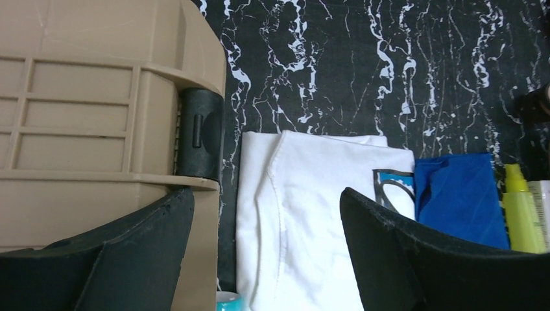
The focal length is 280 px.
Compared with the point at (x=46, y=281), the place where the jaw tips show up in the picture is higher.
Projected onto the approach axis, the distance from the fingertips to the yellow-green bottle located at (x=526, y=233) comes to 3 inches.
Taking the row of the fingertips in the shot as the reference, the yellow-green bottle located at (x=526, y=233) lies below it.
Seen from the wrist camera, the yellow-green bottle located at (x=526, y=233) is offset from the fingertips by 14 inches right.
